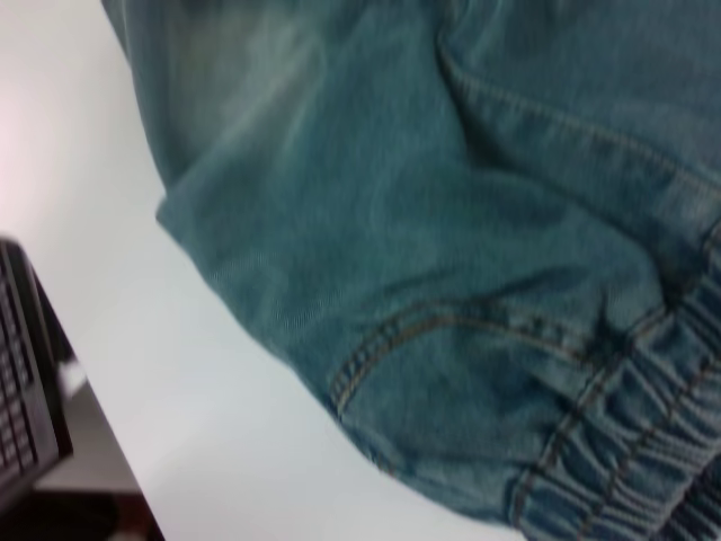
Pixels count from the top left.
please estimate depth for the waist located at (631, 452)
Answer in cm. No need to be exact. That's 22cm.
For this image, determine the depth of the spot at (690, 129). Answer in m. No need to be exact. Maybe 0.25m.
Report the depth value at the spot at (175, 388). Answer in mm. Maybe 342mm.
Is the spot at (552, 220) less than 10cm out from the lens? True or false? False
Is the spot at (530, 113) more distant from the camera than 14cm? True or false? True
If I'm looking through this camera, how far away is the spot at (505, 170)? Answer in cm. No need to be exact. Maybe 27cm.
